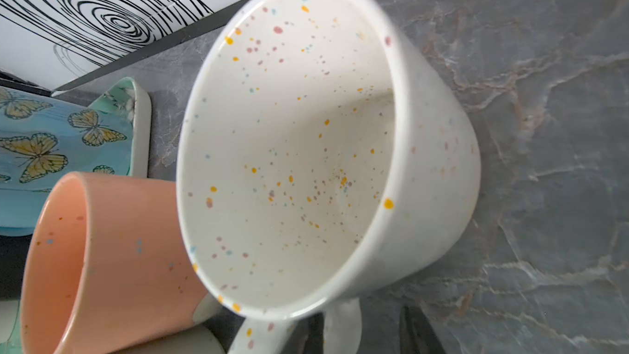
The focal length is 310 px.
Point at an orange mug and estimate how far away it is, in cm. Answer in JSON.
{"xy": [113, 290], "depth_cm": 14.2}
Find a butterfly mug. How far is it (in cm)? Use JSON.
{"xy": [21, 138], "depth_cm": 26.2}
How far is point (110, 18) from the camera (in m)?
0.385
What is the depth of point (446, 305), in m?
0.142
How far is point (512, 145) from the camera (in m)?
0.139
